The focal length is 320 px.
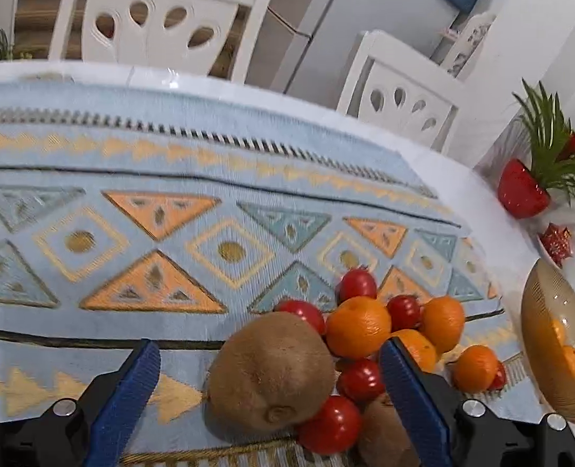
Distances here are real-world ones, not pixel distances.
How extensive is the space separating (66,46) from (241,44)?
32.0cm

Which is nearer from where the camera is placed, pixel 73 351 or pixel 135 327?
pixel 73 351

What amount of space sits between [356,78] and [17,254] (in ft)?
2.051

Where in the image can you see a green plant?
(553,145)

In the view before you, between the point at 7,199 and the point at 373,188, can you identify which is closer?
the point at 7,199

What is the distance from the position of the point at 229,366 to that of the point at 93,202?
145mm

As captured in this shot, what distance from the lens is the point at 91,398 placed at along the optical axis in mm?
70

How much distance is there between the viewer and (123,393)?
0.077m

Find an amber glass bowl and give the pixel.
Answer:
(546, 300)

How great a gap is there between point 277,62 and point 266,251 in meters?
1.022

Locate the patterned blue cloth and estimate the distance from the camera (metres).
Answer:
[57, 289], 0.146 metres

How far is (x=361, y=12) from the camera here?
0.886 metres

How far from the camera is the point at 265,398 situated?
4.81 inches

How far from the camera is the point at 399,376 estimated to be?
0.096 m

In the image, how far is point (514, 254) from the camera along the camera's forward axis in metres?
0.514

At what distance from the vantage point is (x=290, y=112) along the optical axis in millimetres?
441

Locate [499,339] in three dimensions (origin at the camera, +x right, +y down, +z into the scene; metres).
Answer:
(0.240, 0.112, 0.293)

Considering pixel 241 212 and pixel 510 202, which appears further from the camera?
pixel 510 202

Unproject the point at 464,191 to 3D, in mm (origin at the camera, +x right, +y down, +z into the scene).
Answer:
(358, -91, 587)

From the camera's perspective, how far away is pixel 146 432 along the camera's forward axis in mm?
122
